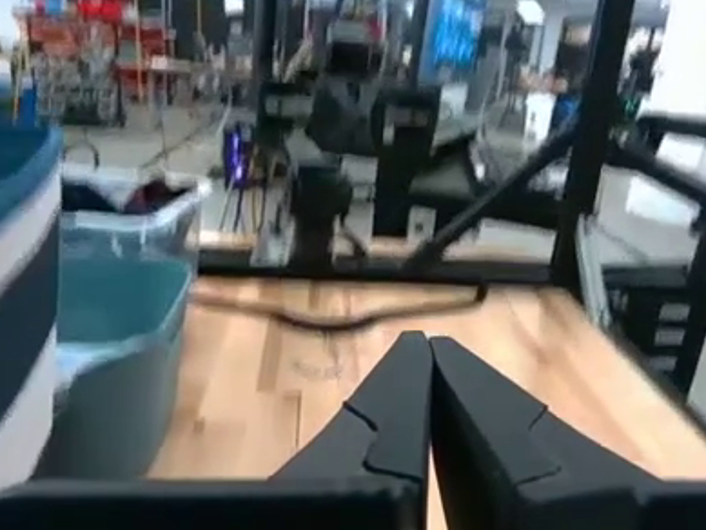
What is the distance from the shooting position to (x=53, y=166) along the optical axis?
287mm

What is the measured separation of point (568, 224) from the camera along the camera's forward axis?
36.08 inches

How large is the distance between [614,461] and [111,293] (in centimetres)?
56.0

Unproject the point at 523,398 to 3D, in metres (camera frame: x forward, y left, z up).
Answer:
(0.078, -0.023, -0.018)

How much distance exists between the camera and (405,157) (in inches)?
25.47

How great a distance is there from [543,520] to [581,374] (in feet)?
2.208

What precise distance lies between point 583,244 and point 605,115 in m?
0.194

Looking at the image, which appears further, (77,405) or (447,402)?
(77,405)

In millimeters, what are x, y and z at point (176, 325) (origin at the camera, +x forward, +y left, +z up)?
(490, 145, -50)

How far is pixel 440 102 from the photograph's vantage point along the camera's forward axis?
0.639m

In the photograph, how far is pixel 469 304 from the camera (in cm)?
85.7

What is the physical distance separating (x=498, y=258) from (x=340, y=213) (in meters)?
0.354

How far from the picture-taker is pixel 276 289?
0.879 metres

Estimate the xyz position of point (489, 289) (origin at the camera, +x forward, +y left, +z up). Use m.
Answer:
(0.916, -0.214, -0.038)

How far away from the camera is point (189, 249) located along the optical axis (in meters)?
0.685

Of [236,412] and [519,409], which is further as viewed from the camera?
[236,412]

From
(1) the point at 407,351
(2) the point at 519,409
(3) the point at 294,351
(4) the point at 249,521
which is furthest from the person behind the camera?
(3) the point at 294,351

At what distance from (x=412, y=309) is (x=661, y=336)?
447mm

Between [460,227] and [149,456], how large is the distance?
0.651m

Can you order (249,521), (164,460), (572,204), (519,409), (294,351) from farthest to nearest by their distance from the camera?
(572,204)
(294,351)
(164,460)
(519,409)
(249,521)

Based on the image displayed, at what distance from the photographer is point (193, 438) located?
20.91 inches

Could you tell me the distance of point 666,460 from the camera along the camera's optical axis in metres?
0.526

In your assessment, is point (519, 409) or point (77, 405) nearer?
point (519, 409)
